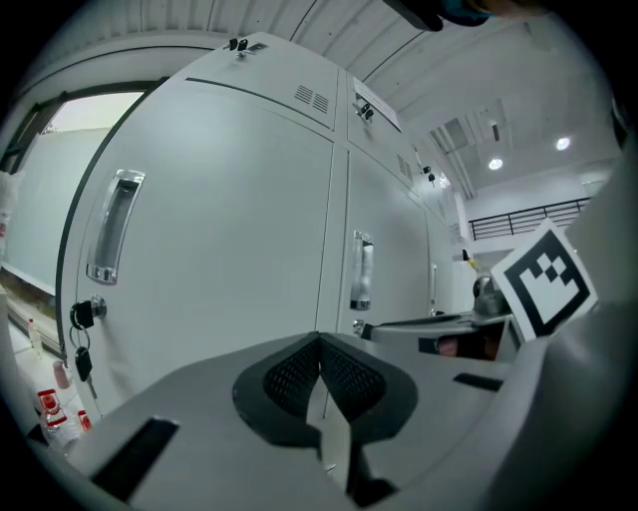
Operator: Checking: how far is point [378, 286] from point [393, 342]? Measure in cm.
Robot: 11.4
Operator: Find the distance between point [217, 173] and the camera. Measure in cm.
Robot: 12.5
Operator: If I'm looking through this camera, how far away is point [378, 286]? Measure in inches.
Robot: 8.9
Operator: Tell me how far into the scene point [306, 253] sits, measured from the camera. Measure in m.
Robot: 0.169
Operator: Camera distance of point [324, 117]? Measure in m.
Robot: 0.212
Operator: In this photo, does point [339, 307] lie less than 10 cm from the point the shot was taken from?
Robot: no
